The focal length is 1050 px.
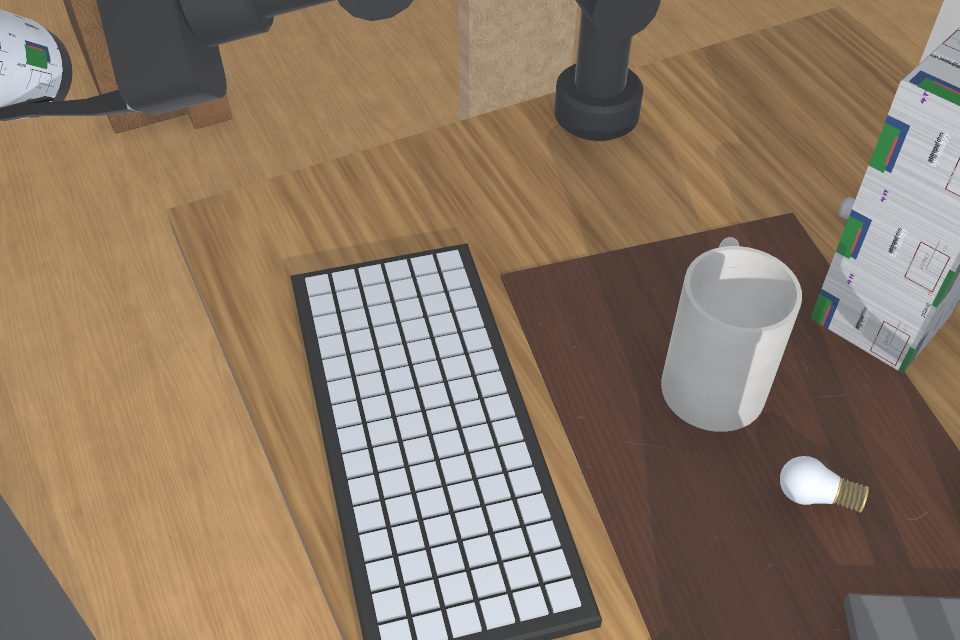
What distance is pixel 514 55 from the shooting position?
1840 millimetres

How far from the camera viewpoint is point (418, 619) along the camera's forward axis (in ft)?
1.88

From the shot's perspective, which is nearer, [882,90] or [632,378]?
[632,378]

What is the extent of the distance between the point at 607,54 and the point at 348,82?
1.31 metres

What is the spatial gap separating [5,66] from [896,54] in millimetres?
735

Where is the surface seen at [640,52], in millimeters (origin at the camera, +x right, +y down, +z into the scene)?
(325, -541, 2115)

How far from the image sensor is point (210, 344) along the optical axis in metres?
1.62

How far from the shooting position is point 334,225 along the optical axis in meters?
0.79

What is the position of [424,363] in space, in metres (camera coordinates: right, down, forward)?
(-0.036, 0.029, 0.687)

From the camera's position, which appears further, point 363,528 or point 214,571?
point 214,571

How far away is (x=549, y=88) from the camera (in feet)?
6.35

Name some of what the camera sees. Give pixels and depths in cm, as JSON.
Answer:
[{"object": "keyboard", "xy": [436, 457], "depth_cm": 64.4}]

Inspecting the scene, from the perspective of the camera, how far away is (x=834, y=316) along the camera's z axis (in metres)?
0.72

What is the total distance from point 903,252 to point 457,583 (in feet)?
1.11

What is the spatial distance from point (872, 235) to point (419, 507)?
32.7 cm

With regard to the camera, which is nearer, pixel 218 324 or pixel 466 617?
pixel 466 617

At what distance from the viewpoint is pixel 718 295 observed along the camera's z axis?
67.0 centimetres

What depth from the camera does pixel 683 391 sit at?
0.66 m
